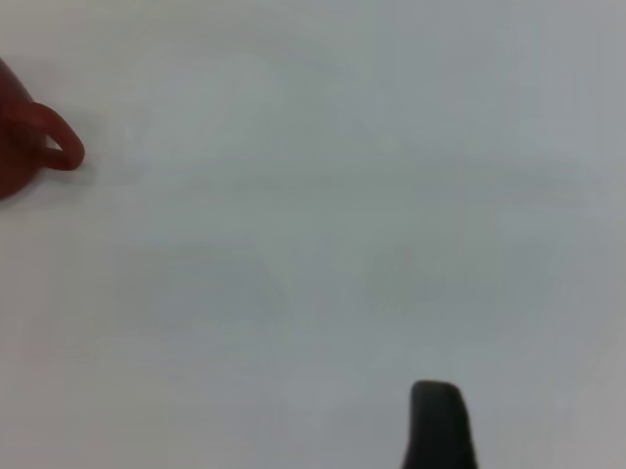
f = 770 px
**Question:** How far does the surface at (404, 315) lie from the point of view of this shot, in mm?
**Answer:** 498 mm

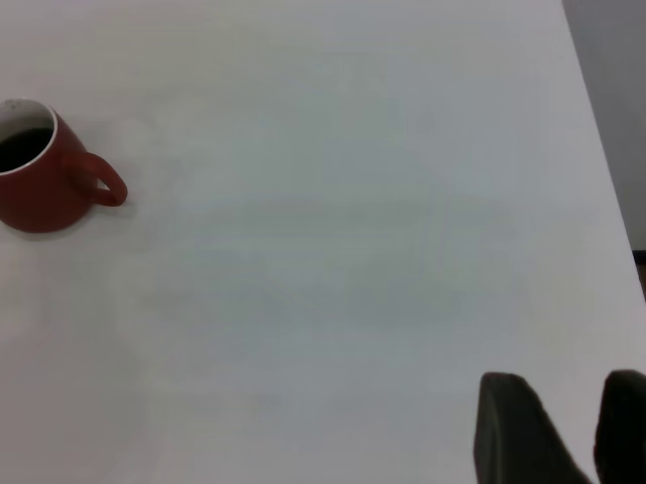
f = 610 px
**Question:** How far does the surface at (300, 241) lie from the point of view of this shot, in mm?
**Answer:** 531 mm

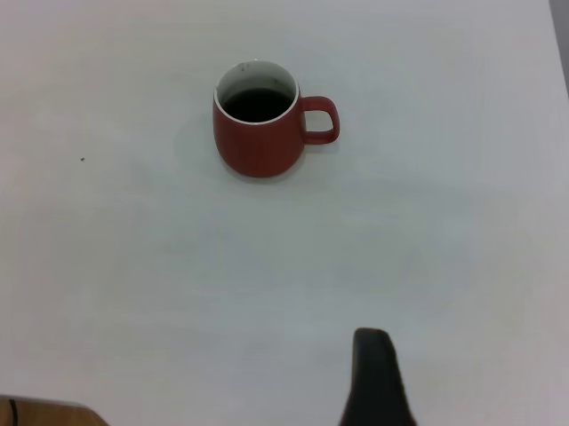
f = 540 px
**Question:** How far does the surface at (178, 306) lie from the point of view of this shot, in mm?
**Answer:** 487 mm

